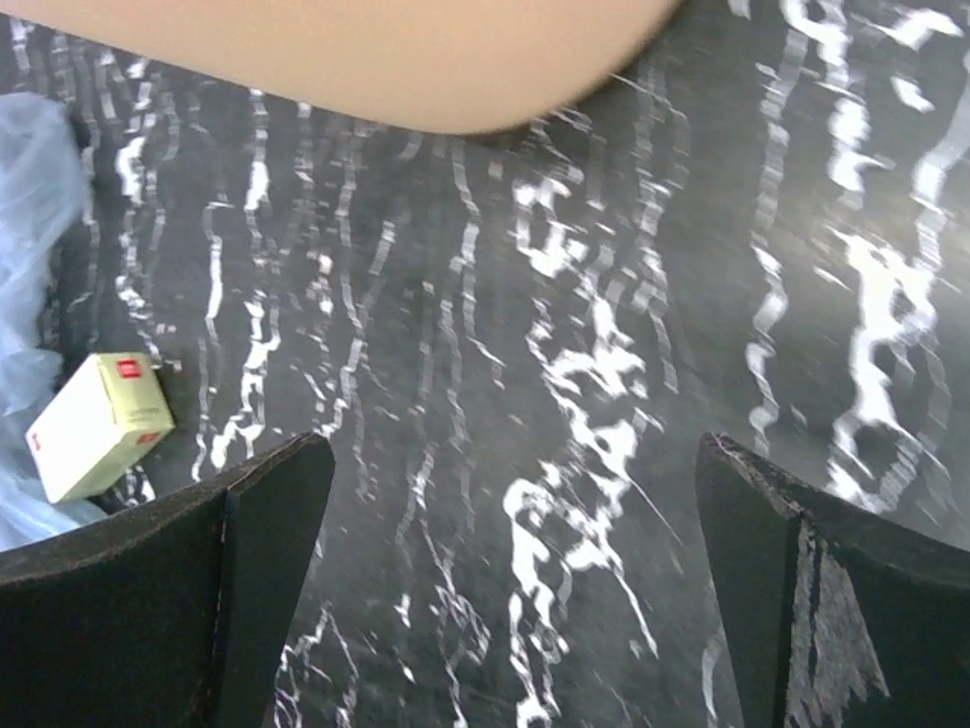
### Is the box at (105, 420) small enough across to fit a 4.9 cm opening?
No

### Tell me the distance from the camera to the box at (105, 420).
40 cm

